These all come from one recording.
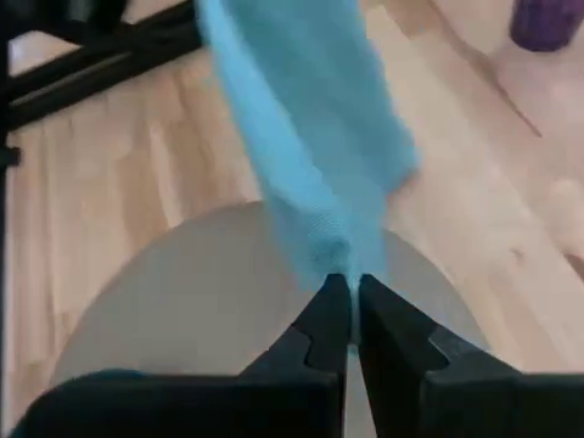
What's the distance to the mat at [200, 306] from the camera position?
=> 0.358 metres
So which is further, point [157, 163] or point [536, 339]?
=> Point [157, 163]
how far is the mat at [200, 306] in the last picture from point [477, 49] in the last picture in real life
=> 0.381 metres
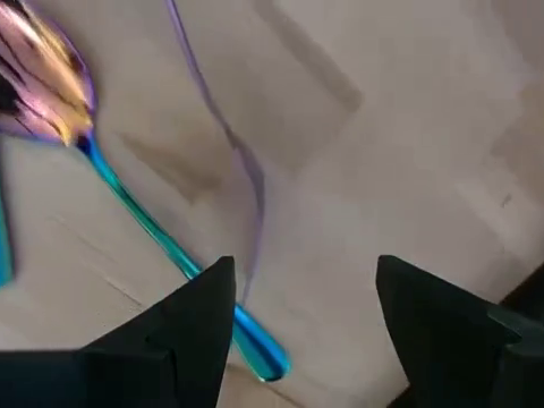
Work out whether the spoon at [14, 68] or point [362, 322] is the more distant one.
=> Point [362, 322]
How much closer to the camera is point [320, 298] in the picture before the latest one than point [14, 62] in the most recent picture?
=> 0.040 metres
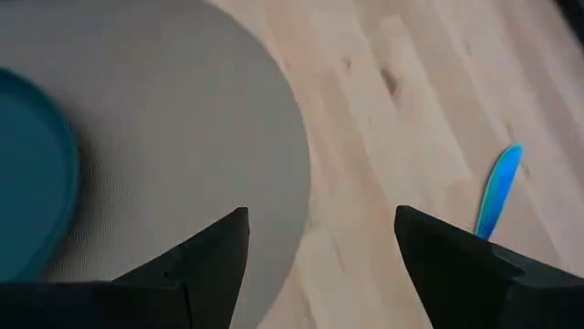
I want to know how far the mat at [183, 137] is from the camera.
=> 0.254 metres
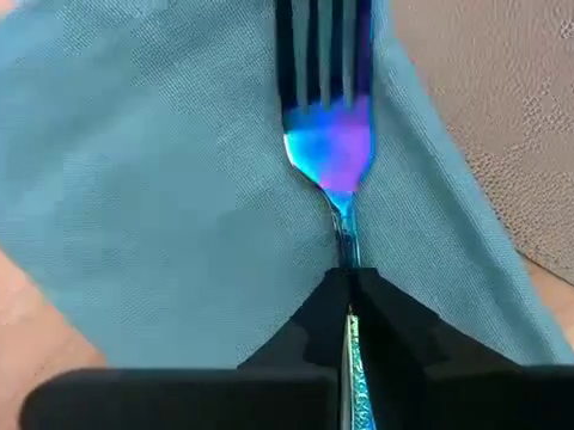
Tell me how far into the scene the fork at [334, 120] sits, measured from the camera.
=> 0.106 metres
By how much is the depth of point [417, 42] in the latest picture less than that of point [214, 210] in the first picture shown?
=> 0.291 metres
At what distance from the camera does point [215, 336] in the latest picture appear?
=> 0.123 metres
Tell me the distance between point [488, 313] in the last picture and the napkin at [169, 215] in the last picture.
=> 0.103 metres
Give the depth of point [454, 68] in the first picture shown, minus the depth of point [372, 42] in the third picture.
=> 0.104 metres
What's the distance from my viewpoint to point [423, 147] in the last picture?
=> 0.109 metres
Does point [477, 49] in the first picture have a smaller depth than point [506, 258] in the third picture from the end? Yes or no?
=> No
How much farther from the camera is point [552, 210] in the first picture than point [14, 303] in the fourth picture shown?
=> 0.193 metres
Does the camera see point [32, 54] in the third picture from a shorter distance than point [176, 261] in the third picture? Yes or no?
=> No
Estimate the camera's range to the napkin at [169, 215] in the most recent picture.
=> 0.117 metres
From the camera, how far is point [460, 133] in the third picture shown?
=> 0.283 metres
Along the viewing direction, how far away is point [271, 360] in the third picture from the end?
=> 0.186 metres
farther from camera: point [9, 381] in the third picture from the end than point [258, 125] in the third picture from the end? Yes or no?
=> No
